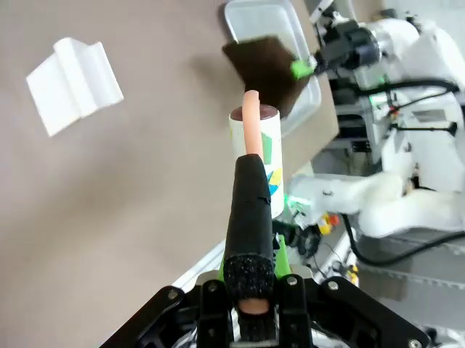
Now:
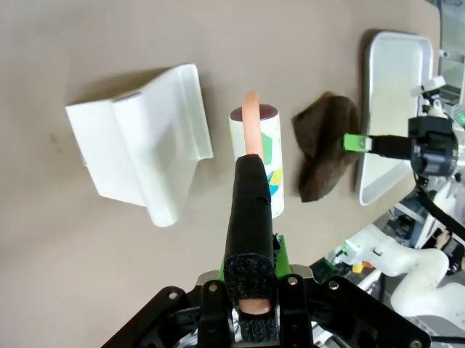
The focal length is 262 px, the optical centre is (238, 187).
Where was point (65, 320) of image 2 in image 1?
[32, 279]
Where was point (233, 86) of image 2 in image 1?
[127, 53]
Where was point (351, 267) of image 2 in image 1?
[317, 228]
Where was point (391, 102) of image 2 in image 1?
hidden
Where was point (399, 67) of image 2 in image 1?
[265, 24]
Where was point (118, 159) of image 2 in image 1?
[57, 90]
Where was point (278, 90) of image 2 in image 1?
[161, 52]
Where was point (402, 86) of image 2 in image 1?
hidden
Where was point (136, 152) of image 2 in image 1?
[66, 65]
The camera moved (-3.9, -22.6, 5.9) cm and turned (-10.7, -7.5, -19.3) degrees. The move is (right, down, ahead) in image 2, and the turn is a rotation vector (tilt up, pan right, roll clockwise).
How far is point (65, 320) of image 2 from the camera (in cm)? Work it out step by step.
Match in image 1: (32, 279)
Lens distortion: too large to triangulate
Depth by eye ≈ 30.2 cm
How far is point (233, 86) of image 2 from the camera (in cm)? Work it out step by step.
Match in image 1: (127, 53)
Lens distortion: too large to triangulate
Depth by eye ≈ 28.9 cm
